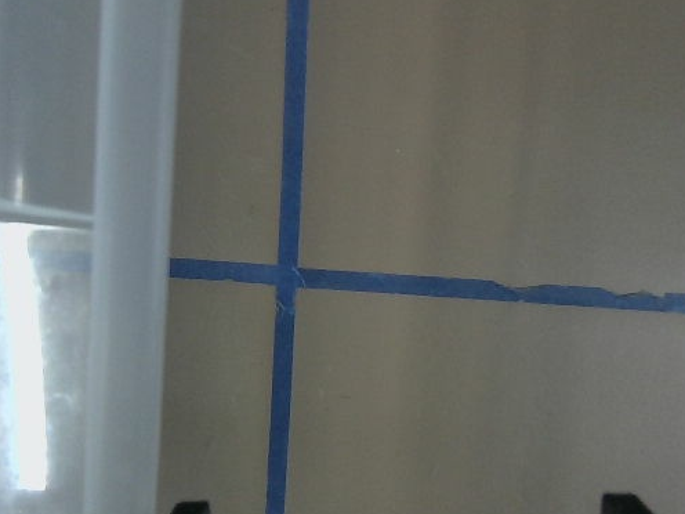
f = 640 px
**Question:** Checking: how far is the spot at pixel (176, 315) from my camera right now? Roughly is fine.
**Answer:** I'd estimate 0.32 meters.

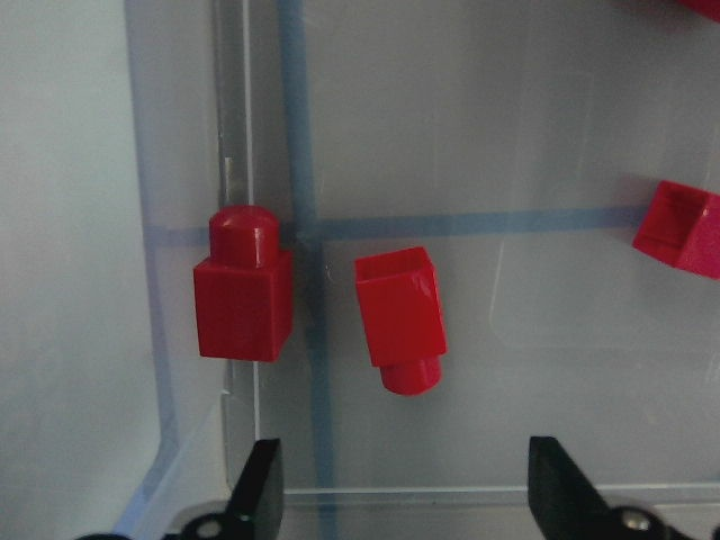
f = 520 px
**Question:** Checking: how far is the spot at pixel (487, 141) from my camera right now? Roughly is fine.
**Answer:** I'd estimate 0.22 meters.

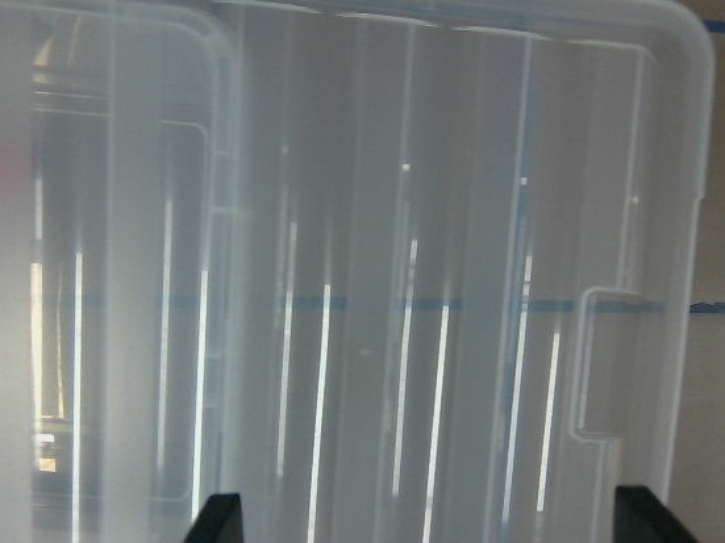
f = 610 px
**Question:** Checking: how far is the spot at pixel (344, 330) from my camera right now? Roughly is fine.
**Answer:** I'd estimate 0.51 meters.

